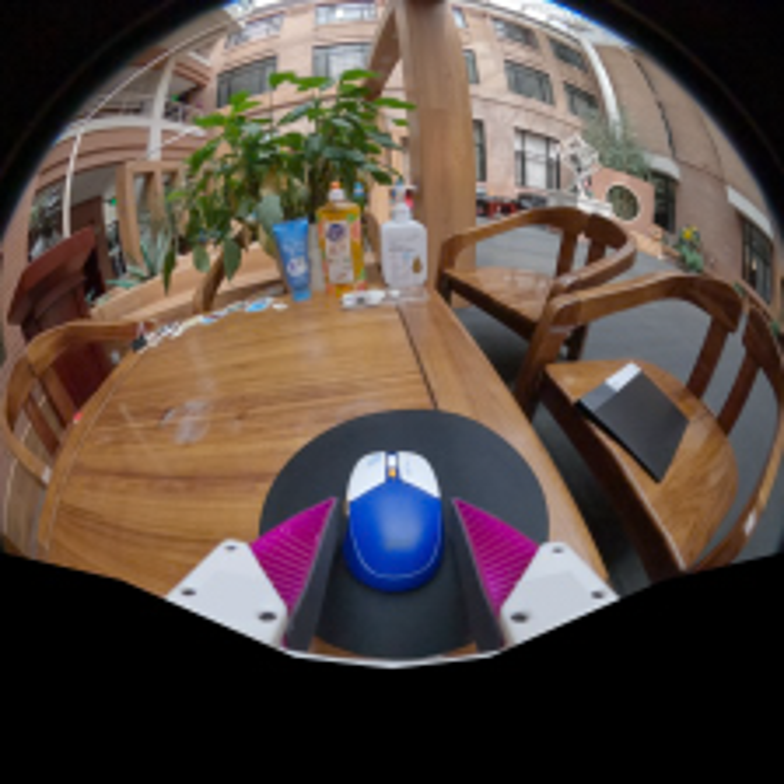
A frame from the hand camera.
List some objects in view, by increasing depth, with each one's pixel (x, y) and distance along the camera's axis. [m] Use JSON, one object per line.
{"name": "blue and white computer mouse", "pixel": [393, 540], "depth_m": 0.159}
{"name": "round black mouse pad", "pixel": [470, 463], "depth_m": 0.233}
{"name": "yellow liquid bottle", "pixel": [341, 218], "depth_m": 0.469}
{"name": "black notebook", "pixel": [628, 404], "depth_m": 0.480}
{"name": "blue squeeze tube", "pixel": [292, 236], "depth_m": 0.489}
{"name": "white pump bottle", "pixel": [404, 239], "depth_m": 0.509}
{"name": "wooden chair", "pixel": [519, 302], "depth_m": 0.900}

